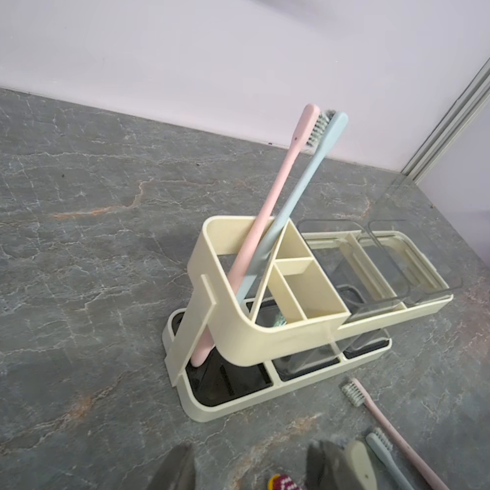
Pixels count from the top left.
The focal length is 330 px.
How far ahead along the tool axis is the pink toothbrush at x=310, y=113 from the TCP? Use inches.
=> 6.0 inches
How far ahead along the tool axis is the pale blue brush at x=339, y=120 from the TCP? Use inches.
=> 6.3 inches
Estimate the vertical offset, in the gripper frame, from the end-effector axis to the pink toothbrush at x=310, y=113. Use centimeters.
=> 7.9 centimeters up
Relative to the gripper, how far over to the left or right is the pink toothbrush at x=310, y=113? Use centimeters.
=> 3.7 centimeters right
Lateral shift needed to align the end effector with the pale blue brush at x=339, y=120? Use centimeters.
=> 5.7 centimeters right
